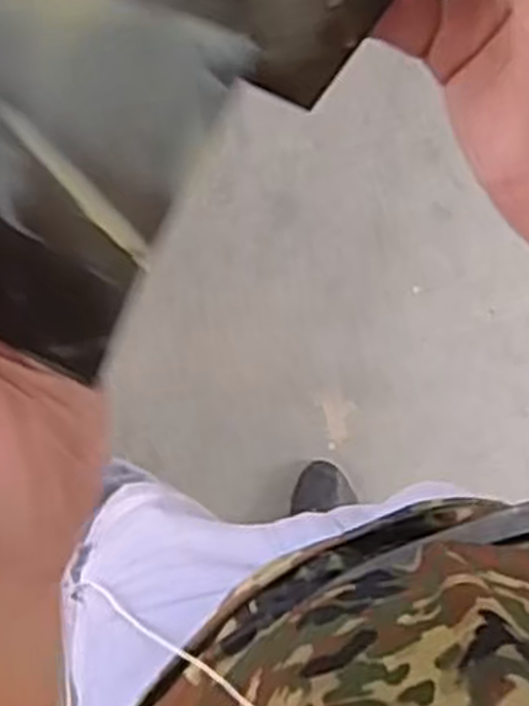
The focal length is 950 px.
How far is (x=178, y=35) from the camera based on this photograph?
23.5 cm

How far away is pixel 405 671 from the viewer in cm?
39.7

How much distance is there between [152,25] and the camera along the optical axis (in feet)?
0.763

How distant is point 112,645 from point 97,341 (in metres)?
0.377

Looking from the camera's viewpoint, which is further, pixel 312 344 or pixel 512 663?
pixel 312 344

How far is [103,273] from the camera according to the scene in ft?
0.920

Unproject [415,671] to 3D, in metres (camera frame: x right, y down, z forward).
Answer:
(0.060, 0.125, 0.393)

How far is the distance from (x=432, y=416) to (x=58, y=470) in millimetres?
1146

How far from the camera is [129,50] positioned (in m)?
0.236

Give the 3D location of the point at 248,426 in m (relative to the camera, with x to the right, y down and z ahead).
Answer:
(-0.022, 0.098, 1.323)

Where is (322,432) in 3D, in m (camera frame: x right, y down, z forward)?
(0.082, 0.110, 1.367)

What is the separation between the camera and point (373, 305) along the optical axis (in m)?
1.396

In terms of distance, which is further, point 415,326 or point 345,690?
point 415,326

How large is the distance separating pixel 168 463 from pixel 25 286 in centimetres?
109.3

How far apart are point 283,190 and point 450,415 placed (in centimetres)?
40.7

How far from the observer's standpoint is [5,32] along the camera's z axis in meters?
0.231

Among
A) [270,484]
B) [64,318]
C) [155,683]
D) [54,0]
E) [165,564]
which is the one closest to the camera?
[54,0]

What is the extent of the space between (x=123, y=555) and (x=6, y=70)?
0.538 metres

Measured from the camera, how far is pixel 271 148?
1365mm

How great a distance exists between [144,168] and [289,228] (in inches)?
45.00

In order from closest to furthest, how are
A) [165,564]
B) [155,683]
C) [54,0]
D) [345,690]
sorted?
1. [54,0]
2. [345,690]
3. [155,683]
4. [165,564]

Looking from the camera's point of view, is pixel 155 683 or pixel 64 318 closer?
pixel 64 318

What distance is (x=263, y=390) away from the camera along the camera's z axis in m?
1.335
